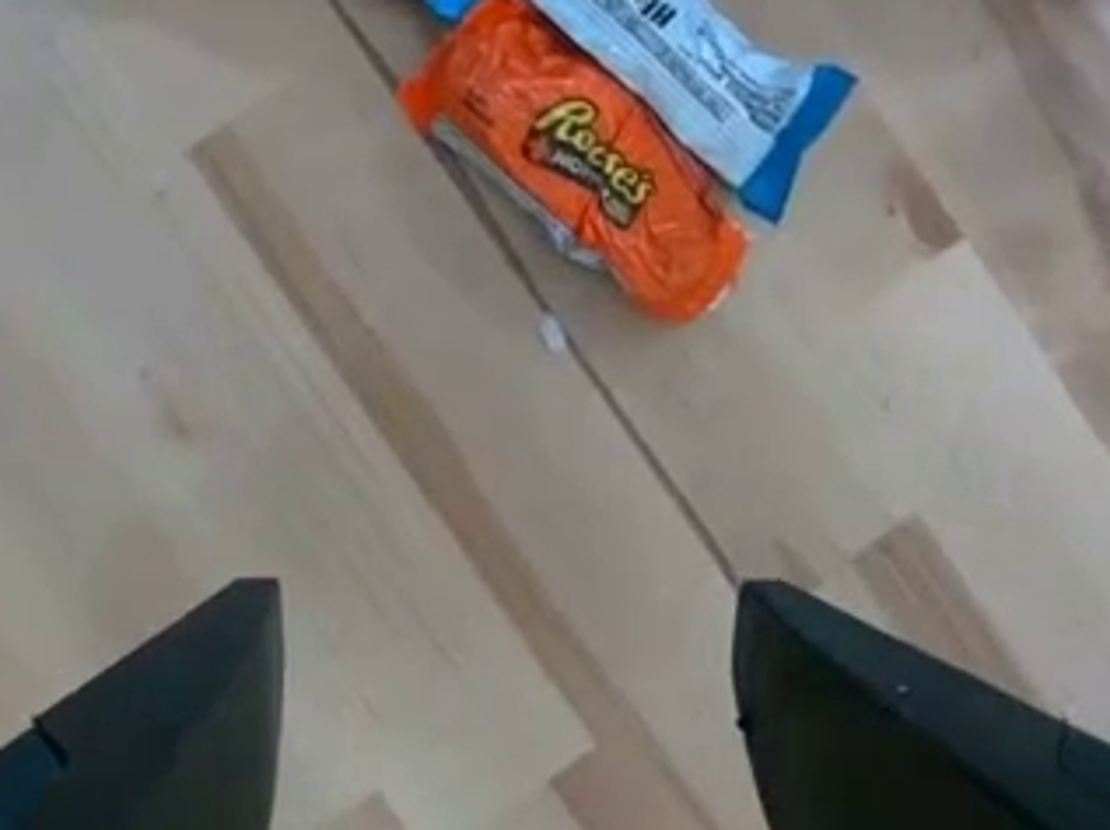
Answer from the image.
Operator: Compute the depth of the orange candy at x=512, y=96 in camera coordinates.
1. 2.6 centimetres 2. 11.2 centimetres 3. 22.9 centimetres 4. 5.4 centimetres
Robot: 3
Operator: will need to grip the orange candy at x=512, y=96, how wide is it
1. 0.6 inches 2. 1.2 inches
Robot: 2
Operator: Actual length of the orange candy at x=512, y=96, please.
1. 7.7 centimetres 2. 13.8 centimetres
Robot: 1
